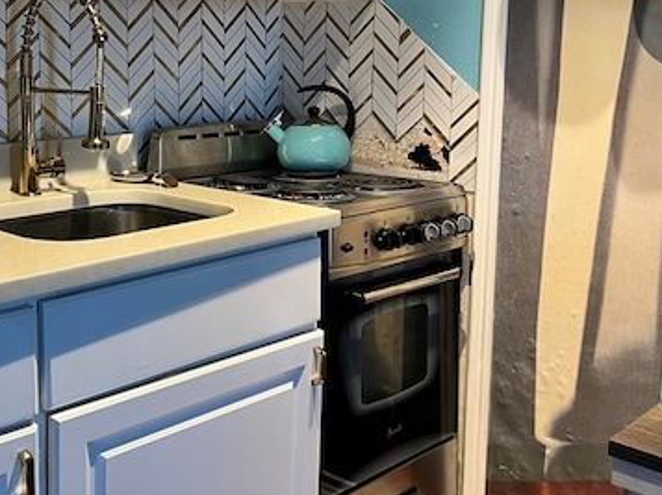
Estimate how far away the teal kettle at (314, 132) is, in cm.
225.4
